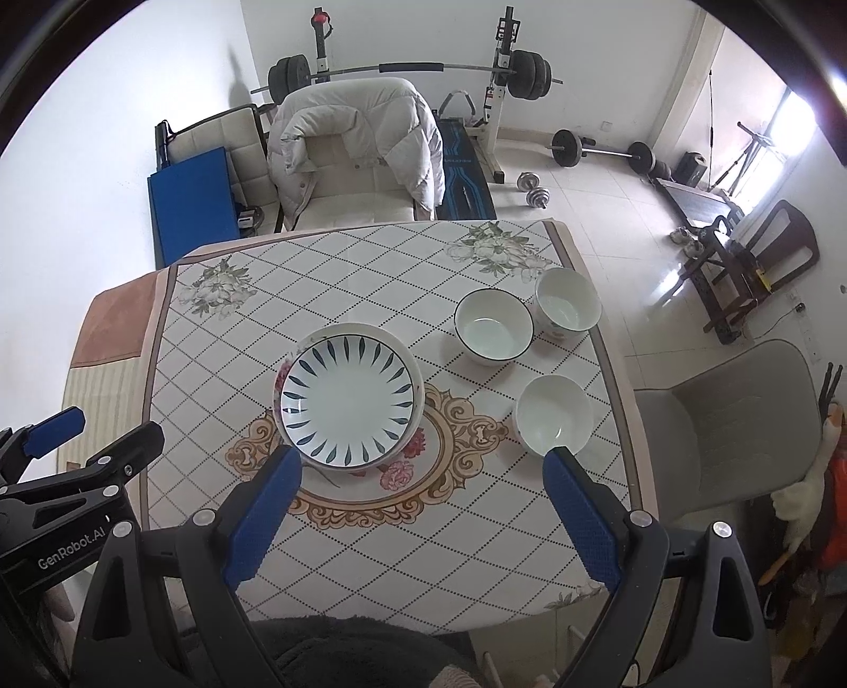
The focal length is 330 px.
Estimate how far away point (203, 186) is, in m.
0.788
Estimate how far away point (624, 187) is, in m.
1.813
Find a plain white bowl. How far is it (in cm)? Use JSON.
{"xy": [495, 328], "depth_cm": 49.3}
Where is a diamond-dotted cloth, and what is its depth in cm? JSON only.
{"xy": [486, 557], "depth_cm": 36.7}
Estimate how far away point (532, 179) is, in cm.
158.4
